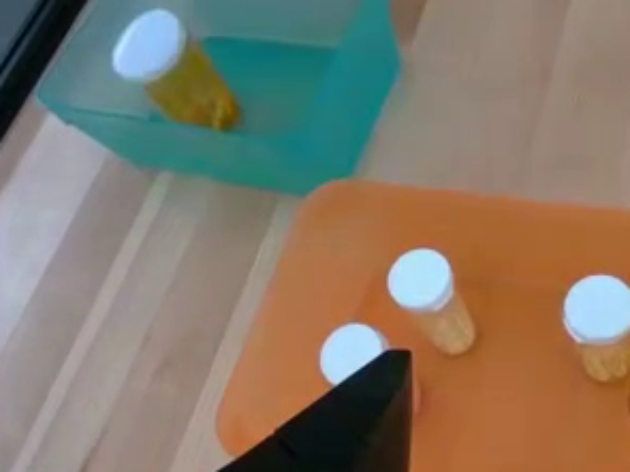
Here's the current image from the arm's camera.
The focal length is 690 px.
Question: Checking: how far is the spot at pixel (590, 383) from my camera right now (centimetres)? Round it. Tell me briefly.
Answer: 29 cm or so.

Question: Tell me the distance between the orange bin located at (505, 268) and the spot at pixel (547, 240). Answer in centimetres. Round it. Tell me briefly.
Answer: They're about 4 cm apart.

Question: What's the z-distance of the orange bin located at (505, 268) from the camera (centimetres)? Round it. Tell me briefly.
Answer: I'd estimate 32 cm.

